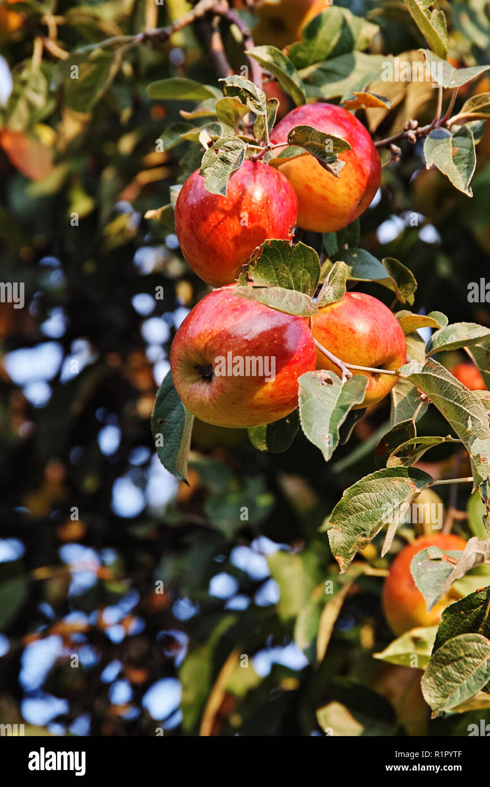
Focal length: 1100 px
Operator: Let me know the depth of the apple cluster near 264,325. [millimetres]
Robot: 551 millimetres
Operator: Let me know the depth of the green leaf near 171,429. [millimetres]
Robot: 639 millimetres
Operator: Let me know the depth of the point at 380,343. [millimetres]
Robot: 581 millimetres
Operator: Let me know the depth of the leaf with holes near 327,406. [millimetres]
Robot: 514 millimetres
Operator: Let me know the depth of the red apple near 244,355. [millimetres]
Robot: 551 millimetres
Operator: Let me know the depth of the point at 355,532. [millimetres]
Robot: 550 millimetres
